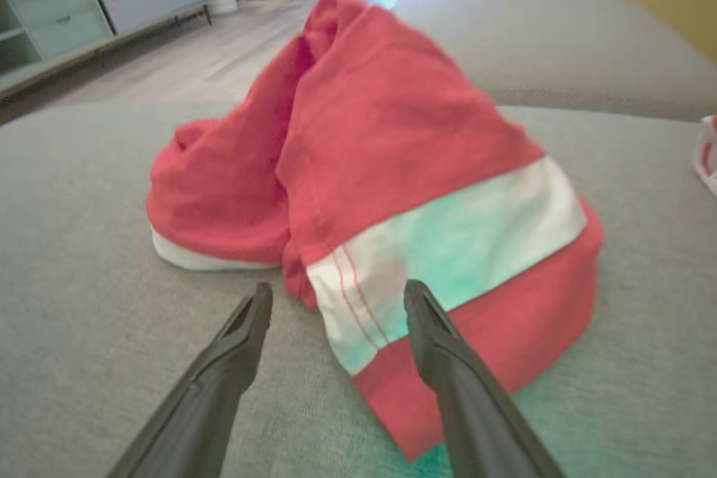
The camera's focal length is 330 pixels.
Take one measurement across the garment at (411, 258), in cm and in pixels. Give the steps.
Physical span ~ 15.4 cm
Endpoints: (245, 99), (535, 377)
Span in the image = sqrt((535 - 245)**2 + (377 - 99)**2) = 402 px
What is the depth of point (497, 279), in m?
0.12
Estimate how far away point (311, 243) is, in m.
0.12
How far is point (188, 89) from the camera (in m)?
1.52
